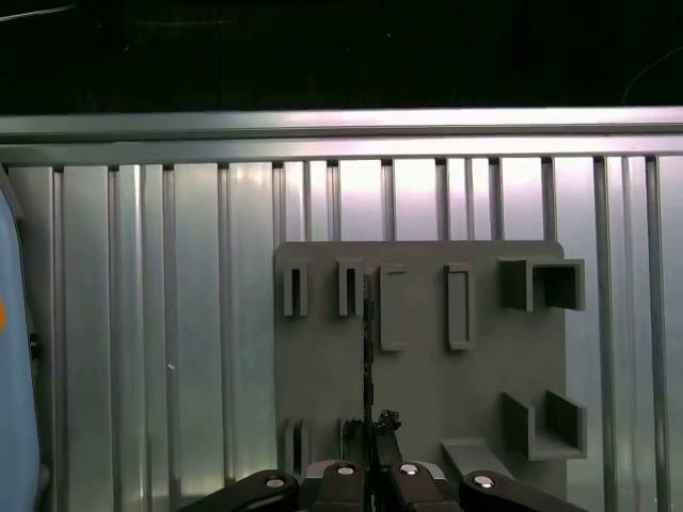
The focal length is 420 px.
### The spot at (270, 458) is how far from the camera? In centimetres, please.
30.2 centimetres or so.

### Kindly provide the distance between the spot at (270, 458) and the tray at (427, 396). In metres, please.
roughly 0.121 metres

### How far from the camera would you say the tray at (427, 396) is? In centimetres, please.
Estimated at 29.9 centimetres.

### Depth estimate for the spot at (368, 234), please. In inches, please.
Its depth is about 12.0 inches.

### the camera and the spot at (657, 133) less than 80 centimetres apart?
Yep.

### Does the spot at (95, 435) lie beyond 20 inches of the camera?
Nope.

